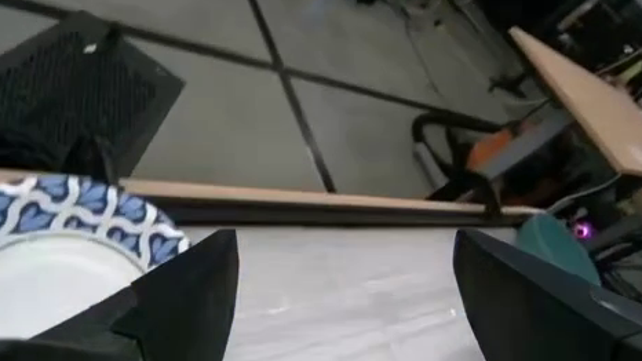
(1) Estimate the distance from the camera to the surface at (502,152).
Solution: Around 2.33 metres.
(2) What's the camera's distance to the surface at (277,132)?
Solution: Around 2.01 metres.
(3) Tell me how far it is between the surface at (374,42) and the surface at (336,145).
Solution: Around 1.55 metres.
(4) Which is nearest the camera out of the surface at (258,4) and the surface at (336,145)?
Solution: The surface at (336,145).
(5) What depth would a depth sensor at the camera report for the surface at (374,42)?
Solution: Around 3.44 metres.
(6) Which of the surface at (92,189) and the surface at (442,99) is at the greater distance from the camera?
Solution: The surface at (442,99).
